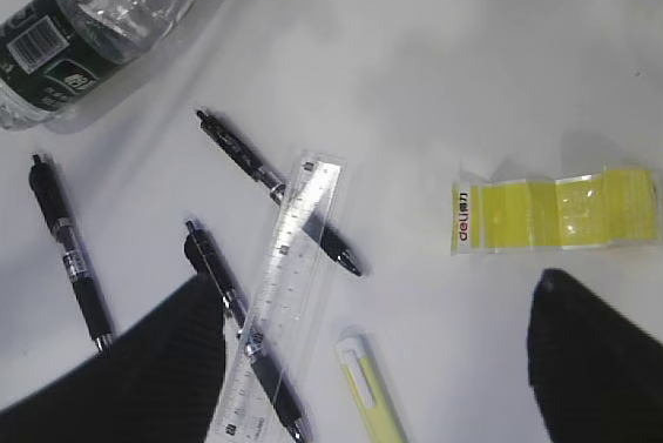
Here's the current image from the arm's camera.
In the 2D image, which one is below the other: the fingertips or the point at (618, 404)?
the point at (618, 404)

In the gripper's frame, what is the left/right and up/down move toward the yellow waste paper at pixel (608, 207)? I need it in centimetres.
11.9 centimetres right, then 6.3 centimetres down

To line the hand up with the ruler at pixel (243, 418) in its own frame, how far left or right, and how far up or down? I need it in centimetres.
7.0 centimetres left, then 18.9 centimetres down

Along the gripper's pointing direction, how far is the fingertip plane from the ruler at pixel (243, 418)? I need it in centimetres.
13.9 centimetres

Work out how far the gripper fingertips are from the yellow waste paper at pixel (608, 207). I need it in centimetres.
20.0 centimetres

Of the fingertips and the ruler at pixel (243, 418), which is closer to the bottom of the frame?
the ruler at pixel (243, 418)

